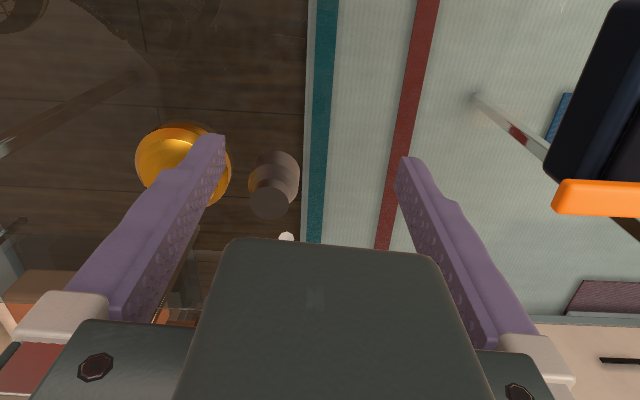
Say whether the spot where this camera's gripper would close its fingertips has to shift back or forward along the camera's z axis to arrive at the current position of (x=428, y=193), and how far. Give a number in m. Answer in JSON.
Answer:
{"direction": "back", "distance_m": 0.032}

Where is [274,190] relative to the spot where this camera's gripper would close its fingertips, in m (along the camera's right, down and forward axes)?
(-0.026, 0.012, 0.062)

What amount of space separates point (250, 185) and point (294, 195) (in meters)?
0.031

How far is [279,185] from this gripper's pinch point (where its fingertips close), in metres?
0.070

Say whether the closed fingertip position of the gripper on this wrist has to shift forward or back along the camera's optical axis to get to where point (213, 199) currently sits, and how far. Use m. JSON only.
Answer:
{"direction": "forward", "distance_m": 0.102}

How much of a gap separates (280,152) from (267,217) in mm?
52

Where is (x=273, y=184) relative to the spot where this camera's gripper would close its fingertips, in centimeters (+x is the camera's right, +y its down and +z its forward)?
(-2.7, 0.8, 6.3)

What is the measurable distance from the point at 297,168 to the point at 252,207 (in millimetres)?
48

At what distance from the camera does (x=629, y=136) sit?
0.204m

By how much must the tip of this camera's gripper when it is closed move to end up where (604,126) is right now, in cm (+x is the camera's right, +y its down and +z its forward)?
(17.1, -2.5, 4.3)

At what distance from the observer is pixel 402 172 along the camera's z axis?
0.160 meters

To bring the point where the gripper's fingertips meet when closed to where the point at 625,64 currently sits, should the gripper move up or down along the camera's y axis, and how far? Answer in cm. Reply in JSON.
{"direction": "up", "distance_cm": 5.7}

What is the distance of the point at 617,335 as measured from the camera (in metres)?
1.223

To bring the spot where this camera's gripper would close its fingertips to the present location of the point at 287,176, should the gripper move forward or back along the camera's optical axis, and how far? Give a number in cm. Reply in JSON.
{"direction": "forward", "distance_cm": 7.6}

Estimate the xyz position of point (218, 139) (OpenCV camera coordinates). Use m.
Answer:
(-0.044, -0.026, 0.155)

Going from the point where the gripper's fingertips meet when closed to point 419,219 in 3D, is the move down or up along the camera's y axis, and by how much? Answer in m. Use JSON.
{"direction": "down", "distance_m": 0.025}

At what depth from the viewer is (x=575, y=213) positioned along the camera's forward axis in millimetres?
202

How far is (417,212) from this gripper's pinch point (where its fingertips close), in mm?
57

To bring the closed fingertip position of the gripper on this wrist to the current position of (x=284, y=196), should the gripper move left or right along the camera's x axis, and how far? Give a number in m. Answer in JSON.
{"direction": "left", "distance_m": 0.020}

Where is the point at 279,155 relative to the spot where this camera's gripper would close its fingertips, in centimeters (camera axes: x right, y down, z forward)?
(-2.6, -1.4, 8.9)
